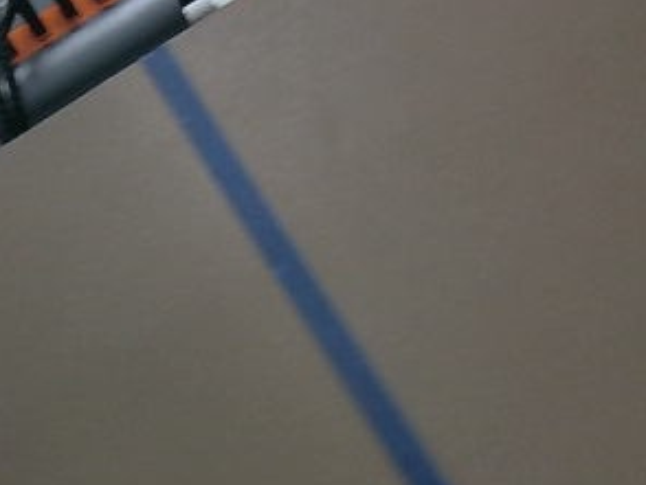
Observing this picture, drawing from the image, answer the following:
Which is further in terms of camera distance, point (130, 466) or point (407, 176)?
point (407, 176)

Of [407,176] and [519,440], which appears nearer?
[519,440]

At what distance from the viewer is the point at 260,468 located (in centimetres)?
29.2

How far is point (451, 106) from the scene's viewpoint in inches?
12.76

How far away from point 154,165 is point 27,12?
3.94 inches

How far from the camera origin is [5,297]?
0.306 m

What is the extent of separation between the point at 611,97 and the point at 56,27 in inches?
7.83

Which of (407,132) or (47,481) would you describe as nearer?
(47,481)

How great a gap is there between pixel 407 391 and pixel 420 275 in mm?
35

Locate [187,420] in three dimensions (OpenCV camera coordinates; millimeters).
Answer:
(-40, 53, 296)

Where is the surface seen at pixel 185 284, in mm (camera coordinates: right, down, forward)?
(-42, 13, 308)

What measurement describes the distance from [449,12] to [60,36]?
0.143 meters

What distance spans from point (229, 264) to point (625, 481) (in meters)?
0.128

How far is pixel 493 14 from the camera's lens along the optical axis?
1.092ft

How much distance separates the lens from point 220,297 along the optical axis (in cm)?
30.7

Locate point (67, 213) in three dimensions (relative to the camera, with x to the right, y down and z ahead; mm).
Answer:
(-80, -9, 314)

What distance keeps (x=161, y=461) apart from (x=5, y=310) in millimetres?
68

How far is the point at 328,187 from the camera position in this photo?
0.316 meters

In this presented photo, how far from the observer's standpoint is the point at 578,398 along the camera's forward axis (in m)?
0.299

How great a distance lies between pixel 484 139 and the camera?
1.053 feet

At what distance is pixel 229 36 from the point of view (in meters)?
0.331
